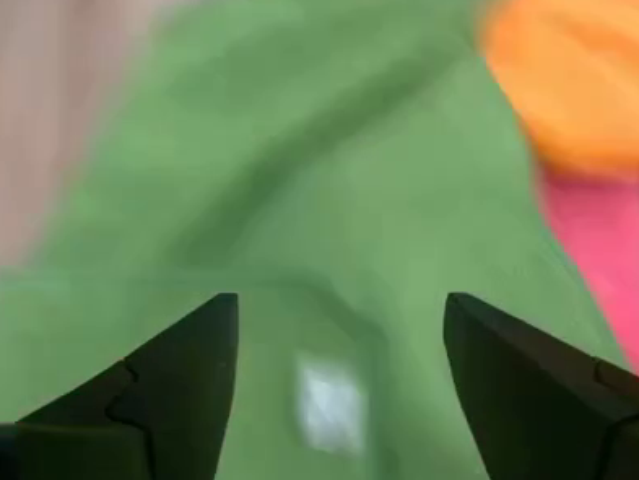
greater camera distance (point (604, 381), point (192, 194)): point (192, 194)
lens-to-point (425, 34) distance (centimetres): 28.8
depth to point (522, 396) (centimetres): 7.9
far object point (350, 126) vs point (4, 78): point (4, 78)
